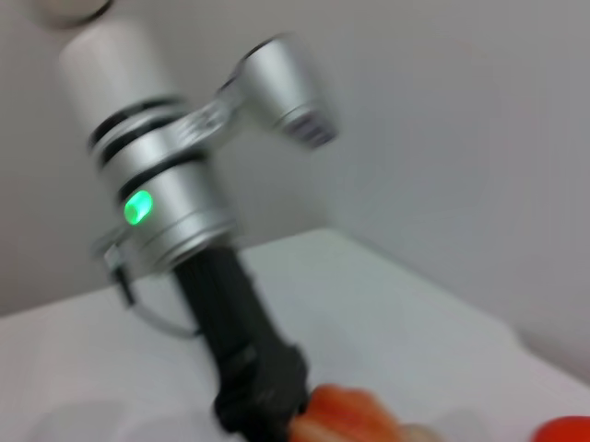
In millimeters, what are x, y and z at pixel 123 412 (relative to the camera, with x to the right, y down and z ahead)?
(-161, 174, 512)

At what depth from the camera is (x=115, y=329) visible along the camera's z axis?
2.130 ft

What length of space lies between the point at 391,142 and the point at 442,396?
0.329 metres

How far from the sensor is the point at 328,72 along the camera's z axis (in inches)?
30.27

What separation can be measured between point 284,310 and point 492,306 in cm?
23.5

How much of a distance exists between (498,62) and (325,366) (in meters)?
0.338

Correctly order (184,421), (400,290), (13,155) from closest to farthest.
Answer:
(184,421) → (400,290) → (13,155)

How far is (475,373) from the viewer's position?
52.8 centimetres

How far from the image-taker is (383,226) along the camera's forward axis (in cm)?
78.0

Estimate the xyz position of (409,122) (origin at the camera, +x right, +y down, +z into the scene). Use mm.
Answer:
(129, -118, 665)

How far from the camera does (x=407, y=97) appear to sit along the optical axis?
2.153 feet

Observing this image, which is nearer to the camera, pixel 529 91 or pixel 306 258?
pixel 529 91

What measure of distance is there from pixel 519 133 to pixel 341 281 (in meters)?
0.289

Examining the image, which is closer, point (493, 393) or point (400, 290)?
point (493, 393)

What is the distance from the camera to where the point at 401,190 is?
71.8cm

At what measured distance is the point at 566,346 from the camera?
551 mm

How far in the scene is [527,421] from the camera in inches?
18.34

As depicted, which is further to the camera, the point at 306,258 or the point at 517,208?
the point at 306,258

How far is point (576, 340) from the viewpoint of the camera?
1.770ft

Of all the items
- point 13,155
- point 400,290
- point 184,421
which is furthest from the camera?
point 13,155

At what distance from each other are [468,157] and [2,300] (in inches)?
39.62

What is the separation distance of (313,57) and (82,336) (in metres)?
0.475

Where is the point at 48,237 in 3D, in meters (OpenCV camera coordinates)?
(-0.488, 0.029, 1.087)
